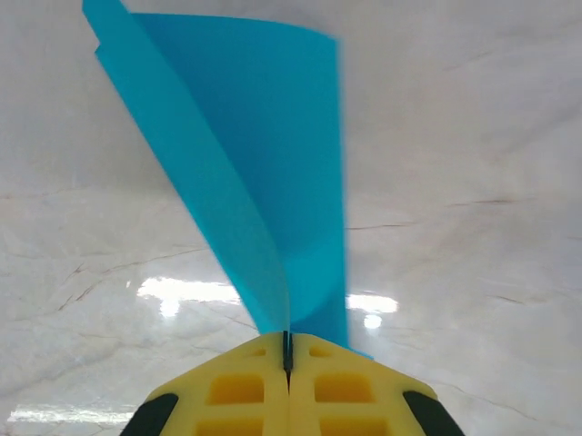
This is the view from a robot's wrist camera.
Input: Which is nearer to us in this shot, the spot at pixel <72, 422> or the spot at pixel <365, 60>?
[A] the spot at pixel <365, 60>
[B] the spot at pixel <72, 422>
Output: [A] the spot at pixel <365, 60>
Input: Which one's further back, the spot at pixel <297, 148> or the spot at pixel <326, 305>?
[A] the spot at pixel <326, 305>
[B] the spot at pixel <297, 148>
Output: [A] the spot at pixel <326, 305>
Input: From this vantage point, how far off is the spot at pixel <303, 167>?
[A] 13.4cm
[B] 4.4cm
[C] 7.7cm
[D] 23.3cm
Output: [A] 13.4cm
